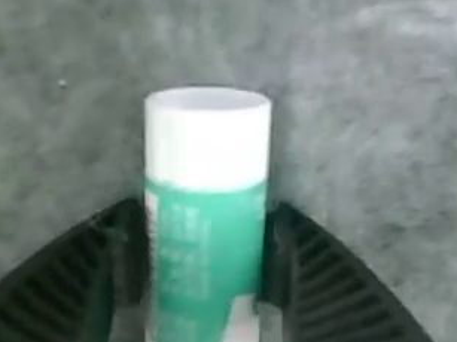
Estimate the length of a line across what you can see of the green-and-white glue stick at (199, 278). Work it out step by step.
True size ~ 1.9 cm
Endpoints: (152, 278), (259, 280)
Apparent size = sqrt((259 - 152)**2 + (280 - 278)**2) = 107 px
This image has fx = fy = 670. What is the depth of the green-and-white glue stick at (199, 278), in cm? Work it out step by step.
Depth = focal length * true size / apparent size = 670 * 1.9 / 107 = 11.9 cm
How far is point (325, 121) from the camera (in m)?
0.11
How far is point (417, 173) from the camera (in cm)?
11.6
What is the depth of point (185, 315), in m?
0.12
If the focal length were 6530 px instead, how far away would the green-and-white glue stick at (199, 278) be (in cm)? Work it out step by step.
Depth = focal length * true size / apparent size = 6530 * 1.9 / 107 = 116.0 cm
